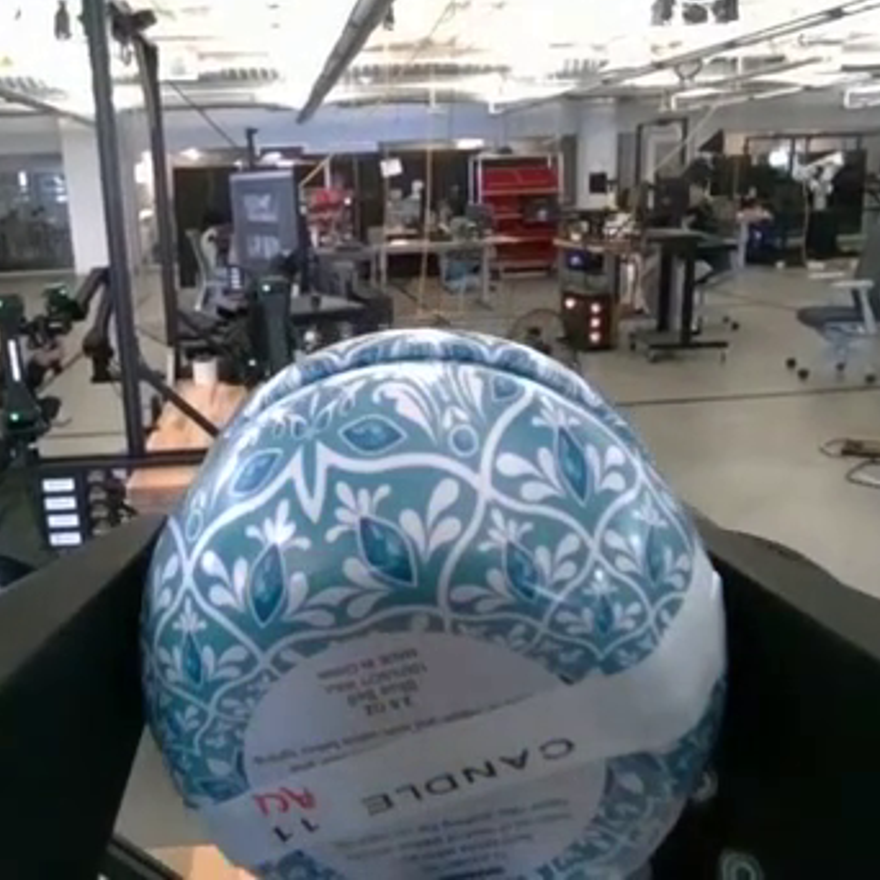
The gripper tips — how far from the round blue-patterned cup?
A) 0.9 cm
B) 6.2 cm
C) 3.2 cm
D) 1.7 cm
Answer: C
